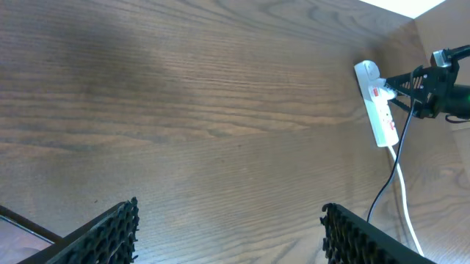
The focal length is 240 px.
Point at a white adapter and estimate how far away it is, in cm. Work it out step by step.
Pixel: (377, 94)
Opposite edges: (369, 61), (394, 144)
Span in pixels = sqrt((394 - 369)**2 + (144 - 61)**2) = 87 px
Physical span ~ 20.2 cm
Depth = focal length * physical span / span in pixels = 240 * 20.2 / 87 = 55.7 cm
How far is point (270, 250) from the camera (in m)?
0.35
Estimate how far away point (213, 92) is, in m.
0.37
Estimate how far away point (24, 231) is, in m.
0.23
